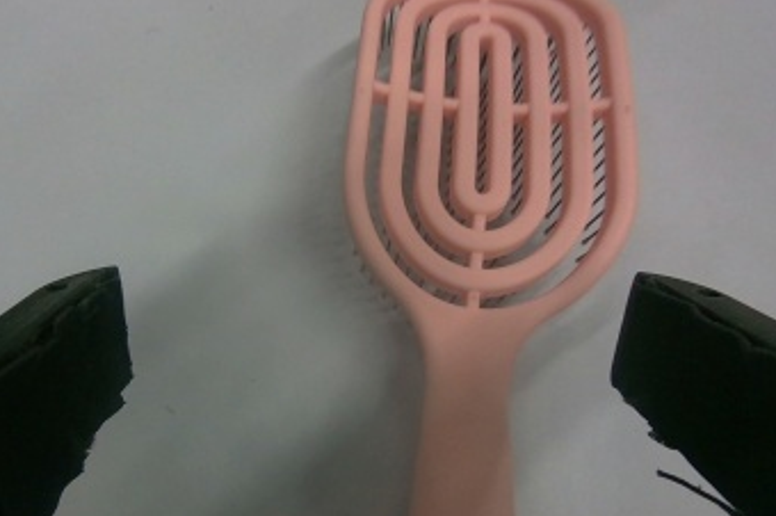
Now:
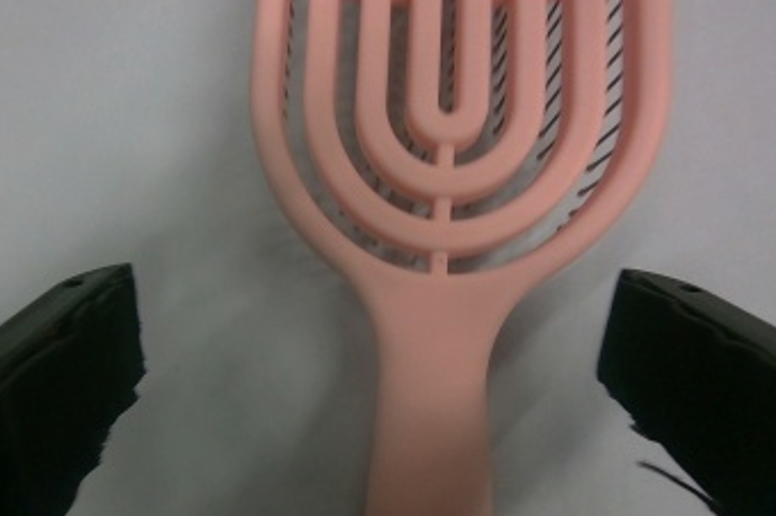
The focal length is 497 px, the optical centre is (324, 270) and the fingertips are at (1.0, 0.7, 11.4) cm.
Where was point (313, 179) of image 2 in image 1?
[384, 232]
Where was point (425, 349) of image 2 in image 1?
[463, 363]
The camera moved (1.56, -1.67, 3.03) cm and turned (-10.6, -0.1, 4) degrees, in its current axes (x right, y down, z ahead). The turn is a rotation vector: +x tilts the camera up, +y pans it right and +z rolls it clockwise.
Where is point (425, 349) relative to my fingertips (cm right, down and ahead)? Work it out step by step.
Match in image 1: (463, 363)
Lens distortion: small
Without the rotation = (463, 363) rotated by (10.6, 0.1, -4) degrees = (465, 260)
Disparity in y = 260 - 349 = -89 px
Pixels from centre = 260 - 270 = -10 px
Depth = (focal length · move down - pixels from centre · move ahead) / disparity = (497 · (-1.67) - (-10) · 3.03) / (-89) = (-829.99 - (-30.3)) / (-89) = -799.69 / (-89) = 9.0 cm
Right of the camera = (x - centre x) · depth / focal length = (425 - 324) · 9.0 / 497 = 1.8 cm
Down from the camera = (y - centre y) · depth / focal length = (349 - 270) · 9.0 / 497 = 1.4 cm
From the fingertips = (right, down, depth) - fingertips = (1.8, 1.4, 9.0) - (1.0, 0.7, 11.4) = (0.8, 0.7, -2.4) cm
Between the fingers? yes
